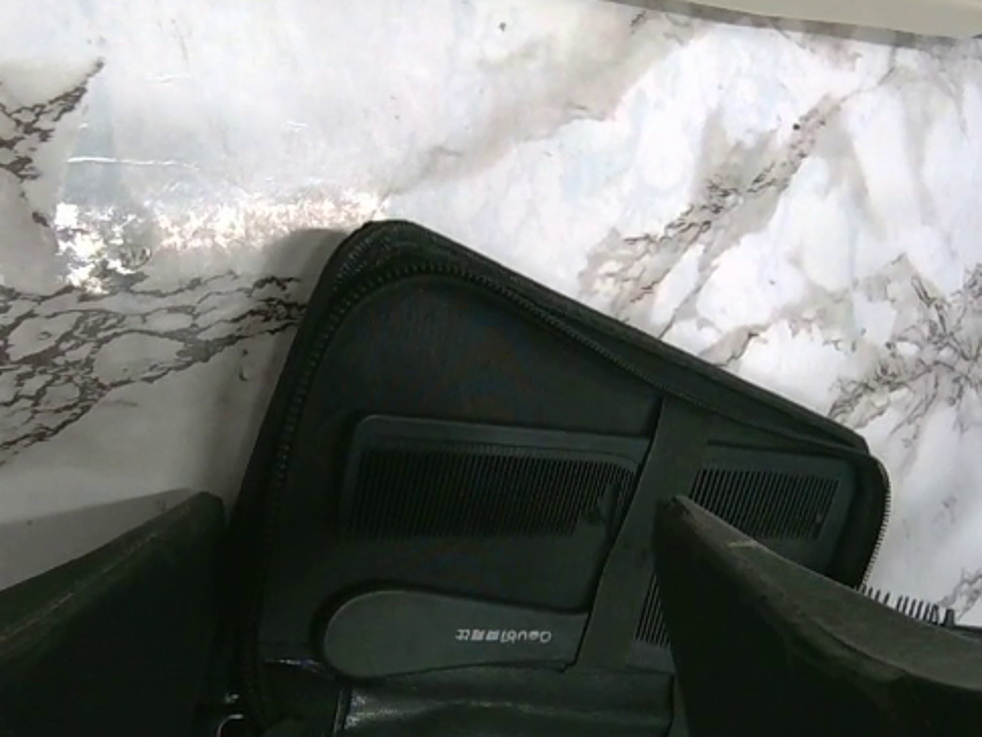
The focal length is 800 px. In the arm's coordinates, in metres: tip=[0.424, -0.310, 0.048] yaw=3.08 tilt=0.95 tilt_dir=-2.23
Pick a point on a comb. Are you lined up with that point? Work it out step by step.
Comb: at (488, 501)
Going straight down, the gripper lands at: (386, 498)
Offset right in the image ≈ 0.026 m
Offset up in the image ≈ -0.004 m
Image right, in the arm's axes = (cos(yaw), sin(yaw)) = (cos(3.08), sin(3.08)) = (-0.998, 0.062)
Image up, in the arm's axes = (-sin(yaw), cos(yaw)) = (-0.062, -0.998)
Move = offset right × image right + offset up × image up = 0.026 × (-0.998, 0.062) + (-0.004) × (-0.062, -0.998) = (-0.026, 0.006) m
New position = tip + move = (0.424, -0.310) + (-0.026, 0.006) = (0.398, -0.304) m
Distance to move = √((-0.026)² + 0.006²) = 0.027 m
Lined up (within 0.02 m)? 0.027 ≥ 0.02, so no
